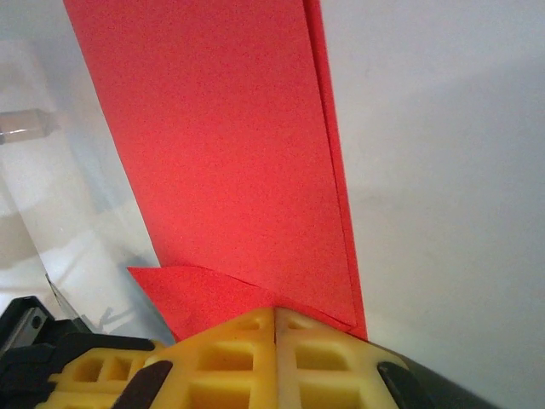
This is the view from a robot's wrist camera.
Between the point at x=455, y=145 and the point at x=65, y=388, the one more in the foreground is the point at x=455, y=145.
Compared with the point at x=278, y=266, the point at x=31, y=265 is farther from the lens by 55.9 centimeters.
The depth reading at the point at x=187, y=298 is 13.0 centimeters.
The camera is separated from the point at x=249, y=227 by 8.6 centimeters.
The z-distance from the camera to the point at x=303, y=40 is 5.5 centimeters.
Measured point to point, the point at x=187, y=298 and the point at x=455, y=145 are 11.1 centimeters apart.
